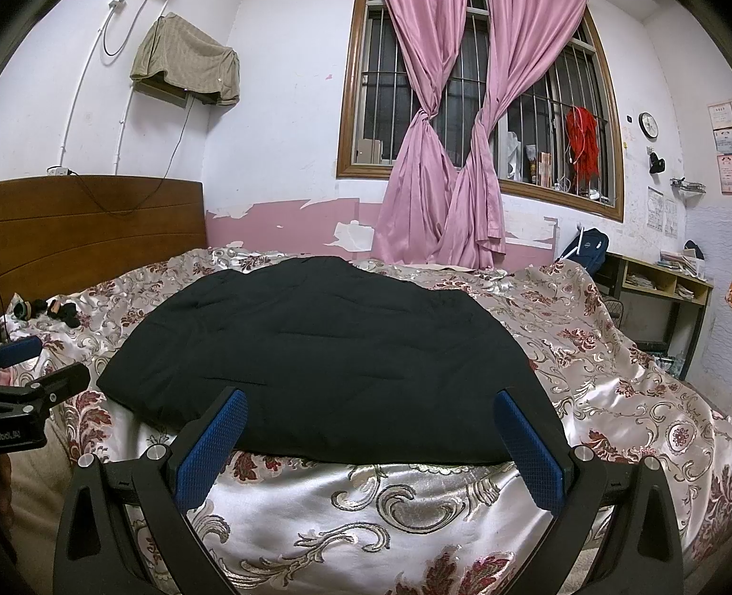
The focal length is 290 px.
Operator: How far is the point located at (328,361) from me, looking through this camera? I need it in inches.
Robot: 10.2 in.
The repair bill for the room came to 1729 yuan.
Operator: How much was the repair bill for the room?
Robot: The repair bill was 1729 yuan.
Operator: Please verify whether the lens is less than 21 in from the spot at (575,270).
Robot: No.
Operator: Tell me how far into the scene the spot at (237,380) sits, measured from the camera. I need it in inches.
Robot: 9.6 in.
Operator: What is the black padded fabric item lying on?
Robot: It is lying on a shiny, floral-patterned cover on the bed.
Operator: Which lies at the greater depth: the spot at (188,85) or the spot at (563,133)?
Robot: The spot at (563,133).
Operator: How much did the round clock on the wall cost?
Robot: The photo can't tell us what the clock cost.
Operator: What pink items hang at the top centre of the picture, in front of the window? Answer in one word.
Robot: Curtains
